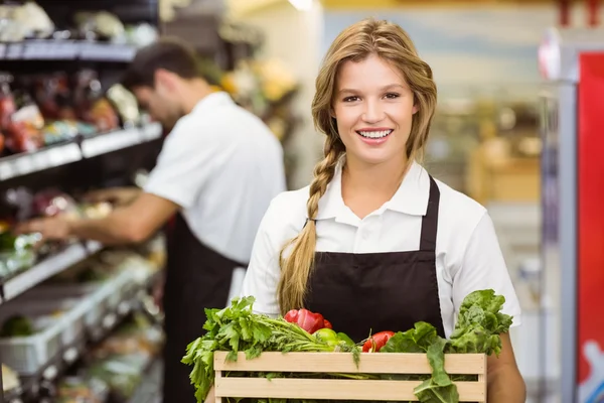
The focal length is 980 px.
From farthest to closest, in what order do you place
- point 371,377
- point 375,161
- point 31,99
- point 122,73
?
point 122,73 → point 31,99 → point 375,161 → point 371,377

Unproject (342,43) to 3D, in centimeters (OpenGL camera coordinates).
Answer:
(9, 35, -220)

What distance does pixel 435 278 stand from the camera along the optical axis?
2.24 m

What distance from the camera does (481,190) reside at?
11.4 m

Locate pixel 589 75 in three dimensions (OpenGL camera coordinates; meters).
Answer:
(1.07, 0.47, -3.65)

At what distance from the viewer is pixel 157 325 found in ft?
18.8

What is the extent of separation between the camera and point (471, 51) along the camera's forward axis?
11.4m

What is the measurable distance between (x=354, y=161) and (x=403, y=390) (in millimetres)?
657

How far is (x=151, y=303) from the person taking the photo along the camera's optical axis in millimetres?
5727

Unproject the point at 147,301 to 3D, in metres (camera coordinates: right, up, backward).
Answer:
(-0.90, -0.59, -5.73)

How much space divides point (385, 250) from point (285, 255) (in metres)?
0.24

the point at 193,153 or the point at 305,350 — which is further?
the point at 193,153

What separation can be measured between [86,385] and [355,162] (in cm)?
269

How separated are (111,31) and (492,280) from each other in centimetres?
308

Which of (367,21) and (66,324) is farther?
(66,324)

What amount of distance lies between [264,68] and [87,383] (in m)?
5.60

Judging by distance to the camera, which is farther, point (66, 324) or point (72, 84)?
point (72, 84)

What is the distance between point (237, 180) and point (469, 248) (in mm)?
1792

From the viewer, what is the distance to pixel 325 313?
2295mm

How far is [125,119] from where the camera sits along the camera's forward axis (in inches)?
202

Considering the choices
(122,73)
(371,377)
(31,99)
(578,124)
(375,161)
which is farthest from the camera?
(122,73)

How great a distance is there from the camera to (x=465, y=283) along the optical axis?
2232 millimetres

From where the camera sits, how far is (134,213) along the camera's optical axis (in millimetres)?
3848
